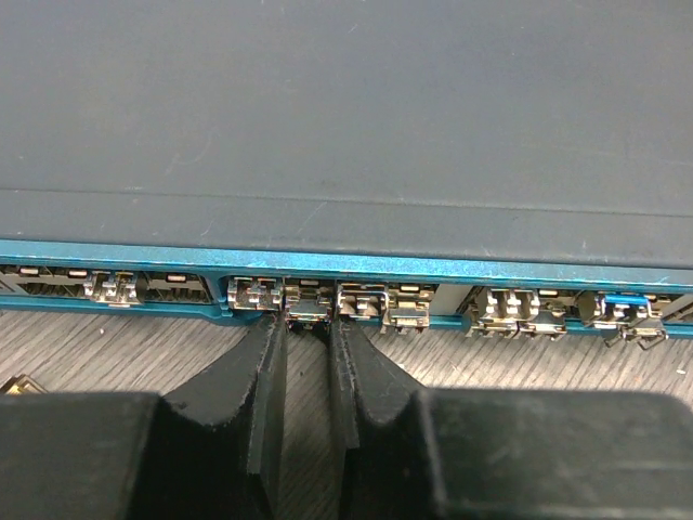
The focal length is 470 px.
Taking 2.7 inches as the threshold, is the point at [160, 158] beyond it from the camera? True or false?
True
Please tell me the depth of the point at [419, 186] as seen from the camera. Report lengths in inches. No need to be exact.
5
Estimate the distance that separates the point at [214, 202] and the point at [384, 112]. Report lengths in inches. No need to be exact.
2
Which of the two, the point at [214, 202] or the point at [384, 112], is further from the camera?
point at [384, 112]
